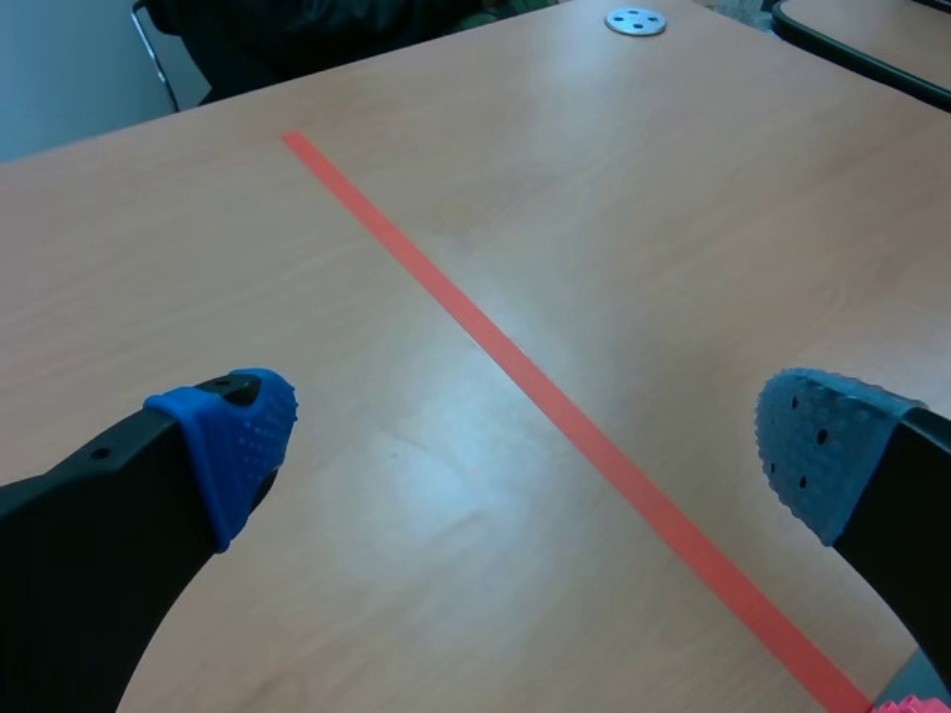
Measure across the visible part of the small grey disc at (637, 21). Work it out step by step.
Physical span: about 7.2 cm
Opposite edges: (605, 21), (664, 21)
Span in the image = 664 - 605 = 59 px
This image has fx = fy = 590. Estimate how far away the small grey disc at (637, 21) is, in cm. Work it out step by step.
Distance from the camera = focal length * physical span / span in the image = 590 * 7.2 / 59 = 72.0 cm
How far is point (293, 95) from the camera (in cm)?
56.6
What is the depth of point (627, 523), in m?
0.31
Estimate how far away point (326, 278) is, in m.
0.42
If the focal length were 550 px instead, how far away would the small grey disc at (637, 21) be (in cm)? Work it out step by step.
Distance from the camera = focal length * physical span / span in the image = 550 * 7.2 / 59 = 67.1 cm
